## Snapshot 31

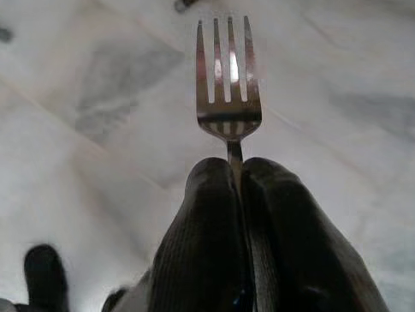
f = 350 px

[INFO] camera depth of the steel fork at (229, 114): 118 mm
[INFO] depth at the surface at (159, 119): 683 mm
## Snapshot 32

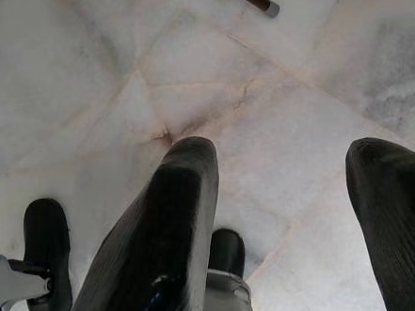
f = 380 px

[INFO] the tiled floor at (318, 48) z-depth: 683 mm
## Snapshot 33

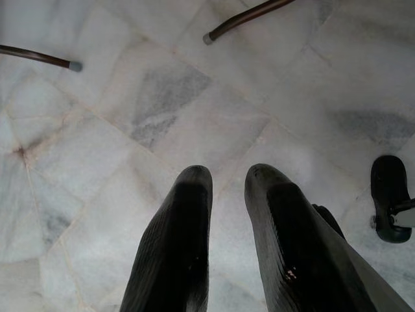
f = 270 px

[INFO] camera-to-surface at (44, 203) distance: 783 mm
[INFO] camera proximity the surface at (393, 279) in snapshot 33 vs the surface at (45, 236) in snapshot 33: the surface at (393, 279) in snapshot 33
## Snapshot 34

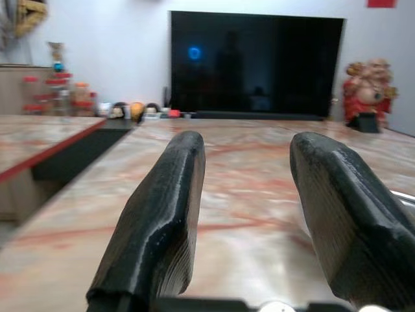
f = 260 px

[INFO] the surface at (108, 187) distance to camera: 394 mm
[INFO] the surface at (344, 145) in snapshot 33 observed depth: 647 mm
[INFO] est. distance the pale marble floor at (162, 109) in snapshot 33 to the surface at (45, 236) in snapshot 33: 519 mm
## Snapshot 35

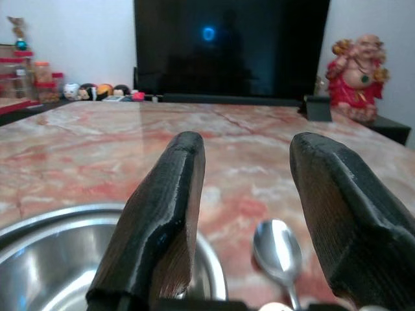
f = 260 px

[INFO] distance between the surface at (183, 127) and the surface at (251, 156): 224 mm
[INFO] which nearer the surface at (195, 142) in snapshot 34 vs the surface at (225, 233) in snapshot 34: the surface at (195, 142) in snapshot 34
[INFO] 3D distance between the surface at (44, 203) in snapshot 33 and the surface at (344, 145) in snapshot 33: 855 mm
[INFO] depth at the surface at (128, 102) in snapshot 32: 699 mm
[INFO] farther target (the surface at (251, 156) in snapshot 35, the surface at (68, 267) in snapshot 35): the surface at (251, 156) in snapshot 35
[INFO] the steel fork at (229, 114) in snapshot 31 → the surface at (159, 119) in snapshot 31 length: 577 mm
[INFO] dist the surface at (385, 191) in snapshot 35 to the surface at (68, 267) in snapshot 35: 202 mm
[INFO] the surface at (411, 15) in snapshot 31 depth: 862 mm
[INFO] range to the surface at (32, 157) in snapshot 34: 661 mm
